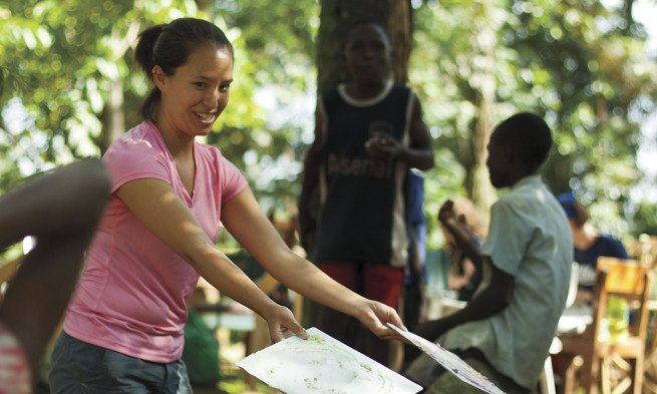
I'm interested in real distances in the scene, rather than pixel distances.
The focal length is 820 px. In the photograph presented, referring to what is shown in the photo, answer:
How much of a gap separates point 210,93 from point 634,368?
4899 millimetres

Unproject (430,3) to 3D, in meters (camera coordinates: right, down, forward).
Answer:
(1.67, -3.15, 13.41)

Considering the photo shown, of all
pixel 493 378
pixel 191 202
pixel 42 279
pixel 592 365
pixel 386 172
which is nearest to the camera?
pixel 42 279

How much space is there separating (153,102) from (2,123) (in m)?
5.13

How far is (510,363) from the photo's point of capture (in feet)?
10.9

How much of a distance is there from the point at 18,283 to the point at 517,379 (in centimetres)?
254

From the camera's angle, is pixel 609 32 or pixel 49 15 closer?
pixel 49 15

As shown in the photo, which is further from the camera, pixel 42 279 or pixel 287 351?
pixel 287 351

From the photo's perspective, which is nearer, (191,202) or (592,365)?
(191,202)

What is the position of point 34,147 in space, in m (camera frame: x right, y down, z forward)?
(-2.62, -0.44, 7.33)

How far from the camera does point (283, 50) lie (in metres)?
16.6

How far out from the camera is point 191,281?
246 centimetres

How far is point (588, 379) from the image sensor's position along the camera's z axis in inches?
229

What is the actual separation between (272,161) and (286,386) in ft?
50.0

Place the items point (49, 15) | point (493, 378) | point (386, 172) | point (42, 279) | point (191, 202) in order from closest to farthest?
point (42, 279) → point (191, 202) → point (493, 378) → point (386, 172) → point (49, 15)

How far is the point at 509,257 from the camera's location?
3367mm

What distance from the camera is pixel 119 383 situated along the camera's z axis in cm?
224

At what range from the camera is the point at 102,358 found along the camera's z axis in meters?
2.23

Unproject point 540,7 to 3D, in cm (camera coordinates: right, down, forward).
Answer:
(349, -313, 1359)

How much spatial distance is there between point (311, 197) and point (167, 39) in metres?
2.38

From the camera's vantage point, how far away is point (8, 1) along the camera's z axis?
289 inches

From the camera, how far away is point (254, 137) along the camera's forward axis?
1638cm

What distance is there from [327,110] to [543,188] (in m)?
1.39
